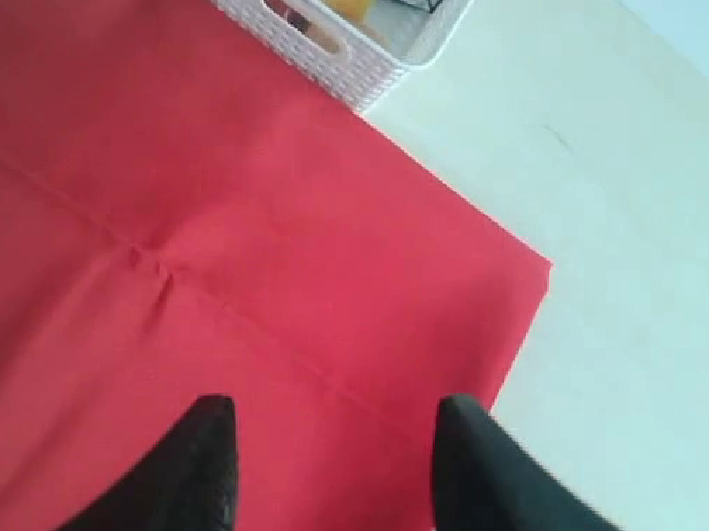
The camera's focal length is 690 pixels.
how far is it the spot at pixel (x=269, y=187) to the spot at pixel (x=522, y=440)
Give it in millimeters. About 226 millimeters, straight-line.
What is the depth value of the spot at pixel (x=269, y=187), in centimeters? About 41.8 centimeters.
